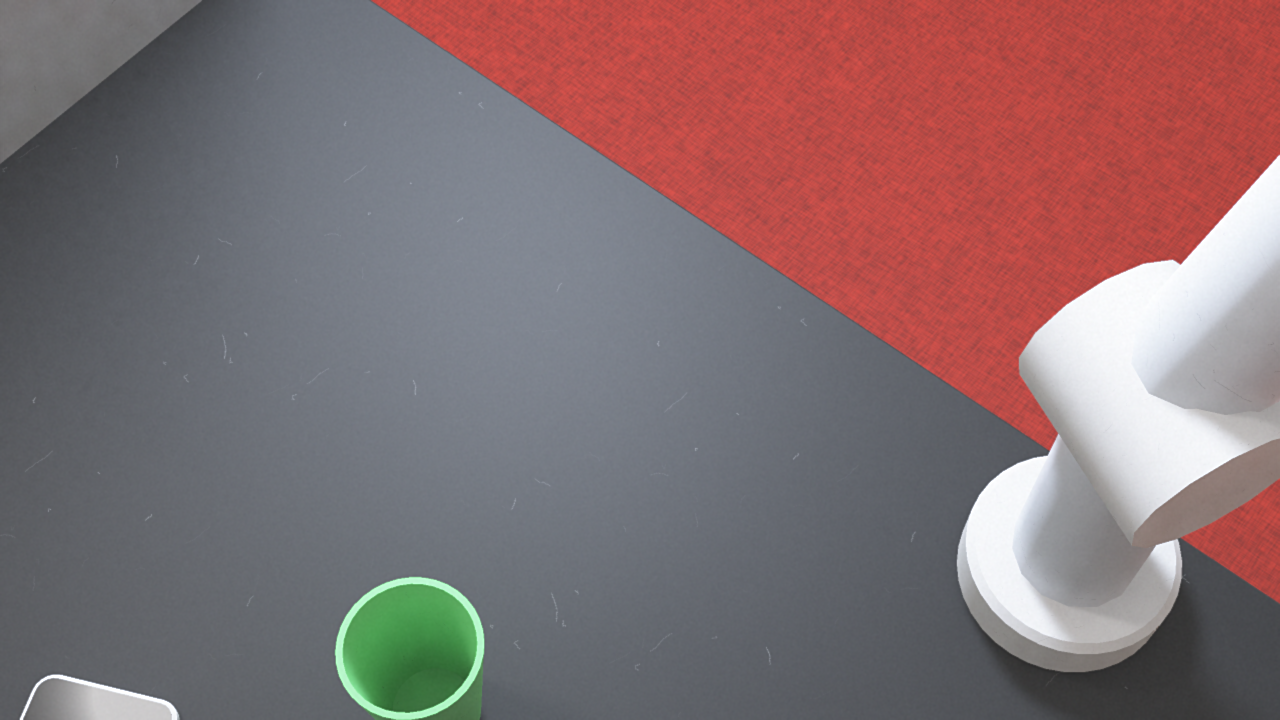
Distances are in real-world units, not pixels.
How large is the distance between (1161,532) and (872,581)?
19.9 cm

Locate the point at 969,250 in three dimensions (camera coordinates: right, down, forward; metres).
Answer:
(0.356, -0.118, 1.749)

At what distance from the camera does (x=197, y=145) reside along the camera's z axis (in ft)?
3.181

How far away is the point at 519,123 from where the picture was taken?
976mm

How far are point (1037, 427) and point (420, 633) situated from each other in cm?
101.0

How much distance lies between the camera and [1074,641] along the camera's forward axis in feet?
2.553

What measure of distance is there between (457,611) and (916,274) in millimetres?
1084

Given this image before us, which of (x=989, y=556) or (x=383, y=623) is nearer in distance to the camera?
(x=383, y=623)

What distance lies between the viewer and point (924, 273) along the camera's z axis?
1.735 m

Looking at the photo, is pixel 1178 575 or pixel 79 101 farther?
pixel 79 101

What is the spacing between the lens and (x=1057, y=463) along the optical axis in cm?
71.3

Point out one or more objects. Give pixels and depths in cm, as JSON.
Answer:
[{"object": "cup", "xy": [413, 652], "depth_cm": 78.7}]

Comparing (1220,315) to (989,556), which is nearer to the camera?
(1220,315)

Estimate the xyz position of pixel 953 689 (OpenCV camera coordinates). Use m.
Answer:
(0.155, 0.163, 0.803)

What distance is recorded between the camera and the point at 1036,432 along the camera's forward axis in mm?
1641

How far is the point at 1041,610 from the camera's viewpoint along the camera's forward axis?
78.6 centimetres

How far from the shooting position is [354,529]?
847 mm

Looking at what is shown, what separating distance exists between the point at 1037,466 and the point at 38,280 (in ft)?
1.846
